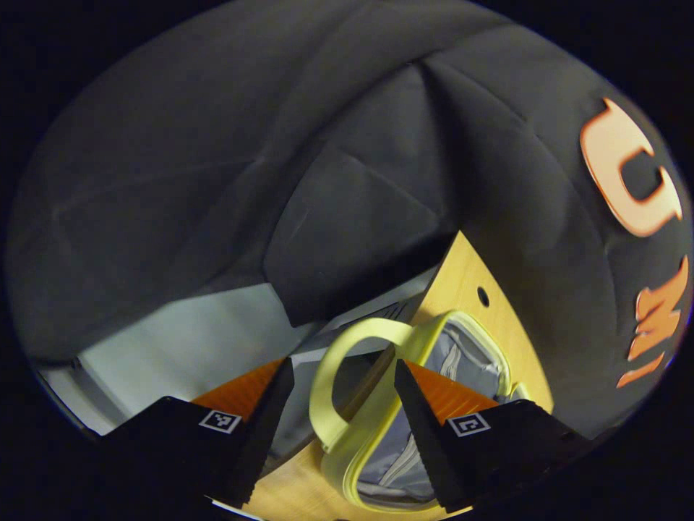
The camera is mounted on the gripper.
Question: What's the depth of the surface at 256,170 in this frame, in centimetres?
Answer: 38.3 centimetres

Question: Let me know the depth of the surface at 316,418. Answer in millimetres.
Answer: 138 millimetres

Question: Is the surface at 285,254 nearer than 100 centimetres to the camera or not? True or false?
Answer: true

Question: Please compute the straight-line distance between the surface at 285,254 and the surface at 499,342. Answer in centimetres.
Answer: 71.1 centimetres

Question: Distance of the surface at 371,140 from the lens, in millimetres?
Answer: 476 millimetres

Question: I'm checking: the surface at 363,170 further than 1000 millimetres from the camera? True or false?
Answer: false

